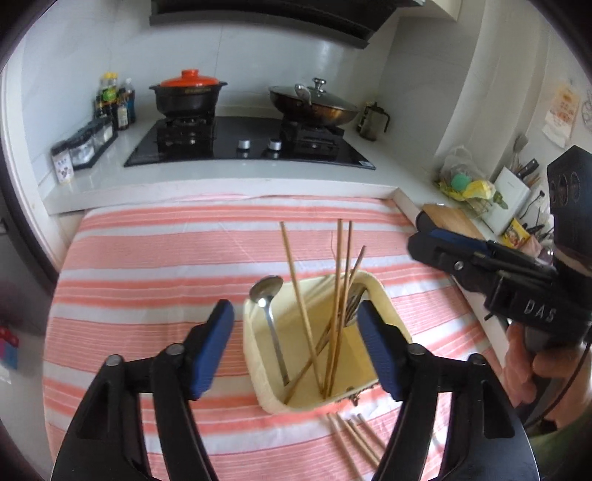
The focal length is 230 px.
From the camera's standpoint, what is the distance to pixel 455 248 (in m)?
0.113

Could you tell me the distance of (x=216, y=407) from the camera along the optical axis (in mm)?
222

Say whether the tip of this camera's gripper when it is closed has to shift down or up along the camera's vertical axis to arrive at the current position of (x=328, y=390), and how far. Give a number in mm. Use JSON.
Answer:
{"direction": "down", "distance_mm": 158}

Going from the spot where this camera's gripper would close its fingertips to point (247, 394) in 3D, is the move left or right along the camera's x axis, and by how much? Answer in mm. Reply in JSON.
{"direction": "left", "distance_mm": 60}

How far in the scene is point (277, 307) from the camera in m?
0.243

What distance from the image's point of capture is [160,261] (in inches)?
13.93

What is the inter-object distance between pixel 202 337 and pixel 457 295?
578mm

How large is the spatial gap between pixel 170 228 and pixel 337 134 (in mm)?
625

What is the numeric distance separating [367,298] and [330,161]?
19.60 inches

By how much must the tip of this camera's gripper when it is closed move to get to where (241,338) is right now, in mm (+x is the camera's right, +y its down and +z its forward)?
(-75, 98, 169)

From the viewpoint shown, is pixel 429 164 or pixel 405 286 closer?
pixel 405 286

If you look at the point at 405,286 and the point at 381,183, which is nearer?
the point at 405,286

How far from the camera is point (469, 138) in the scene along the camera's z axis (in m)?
0.667

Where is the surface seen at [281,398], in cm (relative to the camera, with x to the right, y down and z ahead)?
(-1.6, 19.6, 24.5)

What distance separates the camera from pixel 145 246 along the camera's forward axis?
36.7cm

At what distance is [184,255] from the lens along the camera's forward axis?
377mm

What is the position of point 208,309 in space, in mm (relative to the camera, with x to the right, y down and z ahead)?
(-129, 97, 317)

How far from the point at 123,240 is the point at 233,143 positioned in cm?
42.0

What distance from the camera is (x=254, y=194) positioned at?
52.8 cm

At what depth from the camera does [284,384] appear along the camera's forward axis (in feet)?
0.841

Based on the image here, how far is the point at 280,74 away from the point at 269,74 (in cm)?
4.6

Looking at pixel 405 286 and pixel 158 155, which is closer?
pixel 405 286

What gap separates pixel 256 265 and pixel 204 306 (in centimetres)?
11.9

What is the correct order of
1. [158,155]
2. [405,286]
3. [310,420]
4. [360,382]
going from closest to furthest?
[310,420]
[360,382]
[405,286]
[158,155]

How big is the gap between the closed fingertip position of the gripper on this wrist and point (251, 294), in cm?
8.7

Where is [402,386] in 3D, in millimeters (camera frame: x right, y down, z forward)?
(40, 52, 66)

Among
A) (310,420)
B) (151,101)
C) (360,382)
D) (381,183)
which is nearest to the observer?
(310,420)
